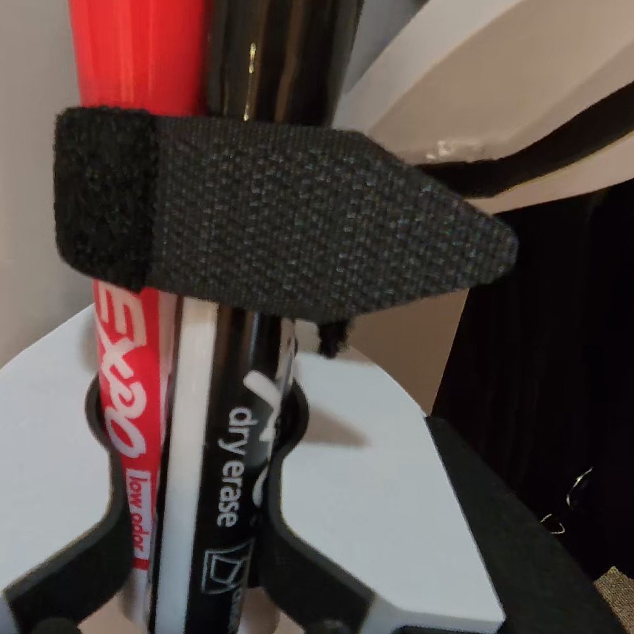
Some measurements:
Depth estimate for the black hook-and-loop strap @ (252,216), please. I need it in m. 0.057 metres
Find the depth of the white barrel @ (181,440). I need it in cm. 7.2 centimetres
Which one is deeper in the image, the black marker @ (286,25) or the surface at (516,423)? The surface at (516,423)
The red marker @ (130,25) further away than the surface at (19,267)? No
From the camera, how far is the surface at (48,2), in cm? 11.2 centimetres
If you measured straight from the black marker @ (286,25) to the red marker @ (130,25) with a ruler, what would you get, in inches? 0.7 inches
